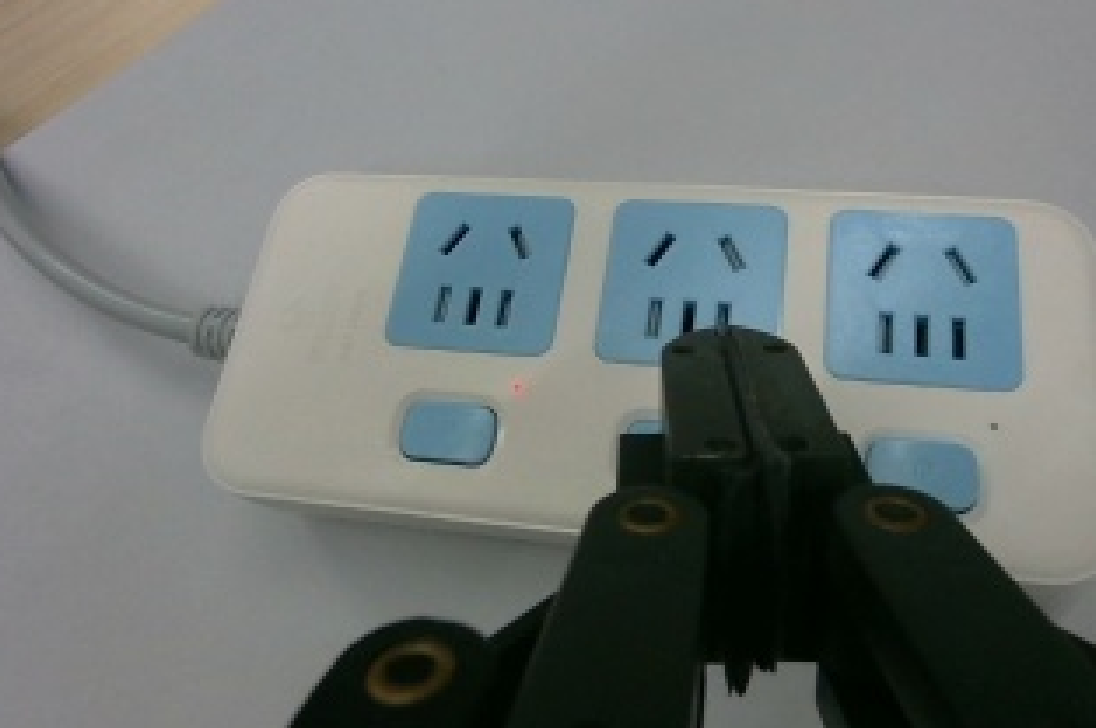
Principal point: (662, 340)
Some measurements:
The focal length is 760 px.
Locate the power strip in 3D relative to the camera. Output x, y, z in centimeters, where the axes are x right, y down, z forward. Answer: [-3.8, -0.7, 14.9]
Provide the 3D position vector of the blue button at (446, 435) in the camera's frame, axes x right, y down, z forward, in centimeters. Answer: [-4.0, 1.8, 14.0]
